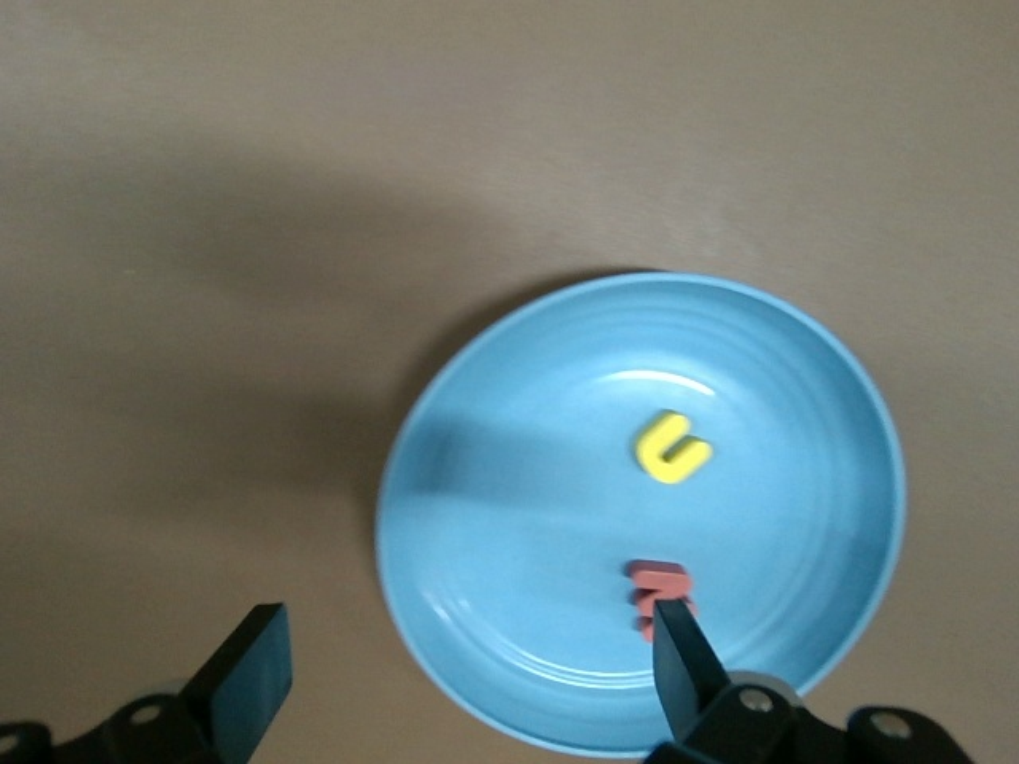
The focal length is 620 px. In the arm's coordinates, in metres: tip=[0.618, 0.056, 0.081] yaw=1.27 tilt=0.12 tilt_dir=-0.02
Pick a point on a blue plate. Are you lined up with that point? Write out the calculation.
Blue plate: pixel (518, 500)
Spot straight below the gripper: (475, 492)
Offset right in the picture ≈ 0.016 m
Offset up in the picture ≈ -0.005 m
Picture right, in the arm's axes = (cos(yaw), sin(yaw)) = (cos(1.27), sin(1.27)) = (0.296, 0.955)
Picture up, in the arm's axes = (-sin(yaw), cos(yaw)) = (-0.955, 0.296)
Move = offset right × picture right + offset up × picture up = 0.016 × (0.296, 0.955) + (-0.005) × (-0.955, 0.296) = (0.010, 0.014) m
Target = tip + move = (0.618, 0.056) + (0.010, 0.014) = (0.628, 0.070) m
Distance to move = √(0.010² + 0.014²) = 0.017 m
Lined up (within 0.02 m)? 0.017 < 0.02, so yes
